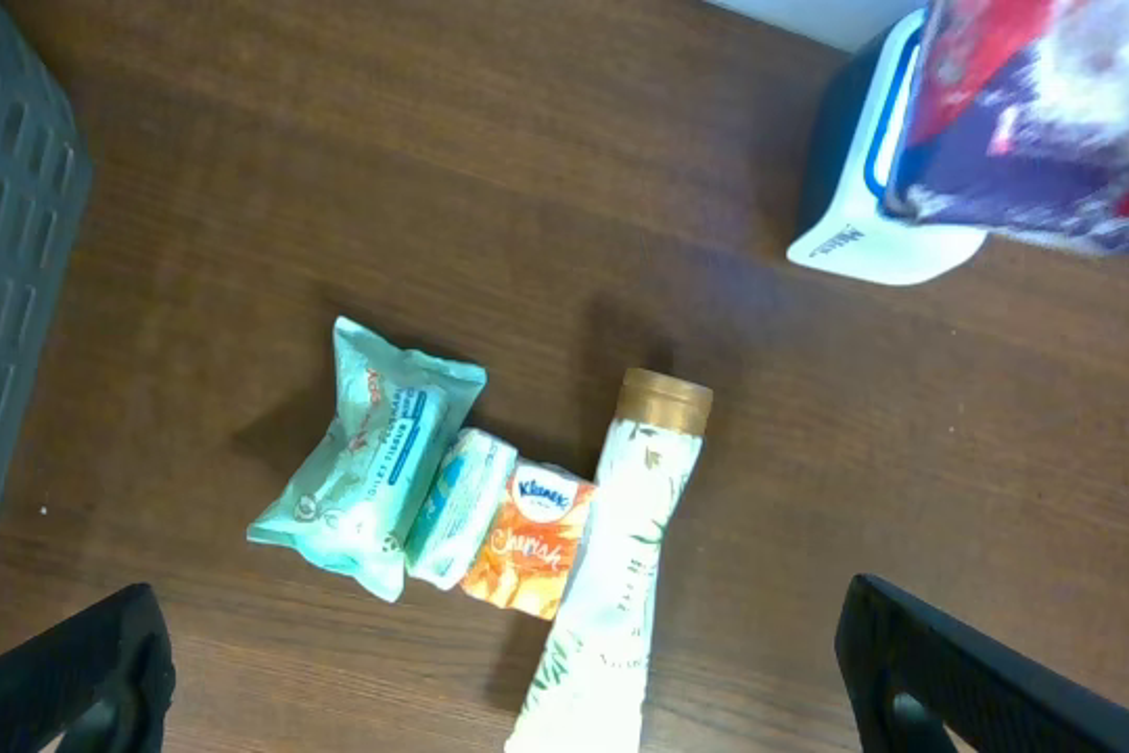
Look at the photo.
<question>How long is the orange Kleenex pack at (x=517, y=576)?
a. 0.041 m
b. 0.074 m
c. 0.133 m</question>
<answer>b. 0.074 m</answer>
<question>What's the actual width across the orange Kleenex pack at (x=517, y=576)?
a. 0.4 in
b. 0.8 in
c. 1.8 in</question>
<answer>c. 1.8 in</answer>
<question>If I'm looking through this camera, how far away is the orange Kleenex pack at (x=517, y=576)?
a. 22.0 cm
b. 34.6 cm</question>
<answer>b. 34.6 cm</answer>
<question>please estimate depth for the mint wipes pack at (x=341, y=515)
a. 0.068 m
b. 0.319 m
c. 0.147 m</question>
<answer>b. 0.319 m</answer>
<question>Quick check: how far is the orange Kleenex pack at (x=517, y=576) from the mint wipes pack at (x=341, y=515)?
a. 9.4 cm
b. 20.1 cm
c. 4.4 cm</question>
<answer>a. 9.4 cm</answer>
